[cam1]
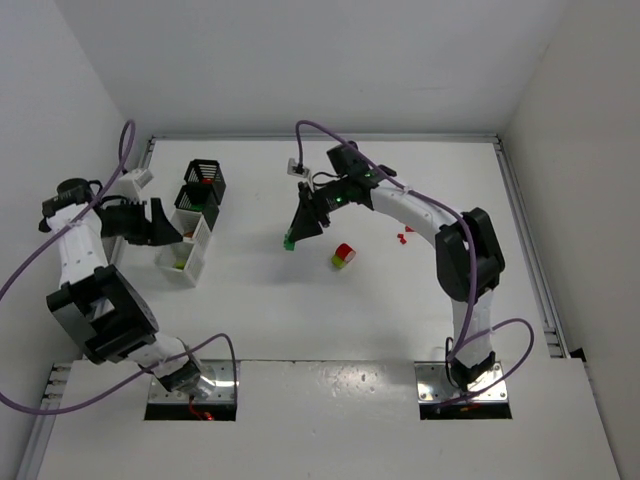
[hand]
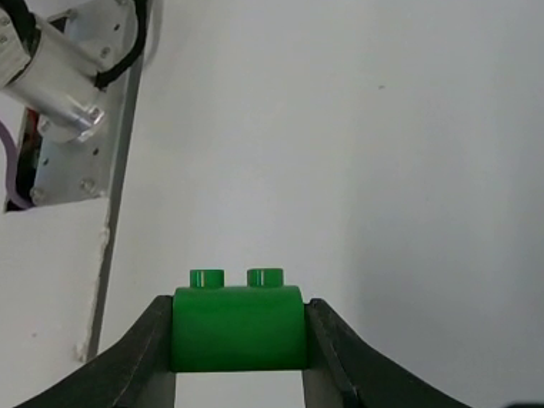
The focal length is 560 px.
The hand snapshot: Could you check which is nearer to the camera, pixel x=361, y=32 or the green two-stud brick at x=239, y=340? the green two-stud brick at x=239, y=340
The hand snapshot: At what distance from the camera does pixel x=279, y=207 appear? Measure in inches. about 14.4 in
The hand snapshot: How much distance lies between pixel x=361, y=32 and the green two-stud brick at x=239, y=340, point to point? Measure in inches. about 11.8 in
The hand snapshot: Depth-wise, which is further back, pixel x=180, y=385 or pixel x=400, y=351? pixel x=180, y=385
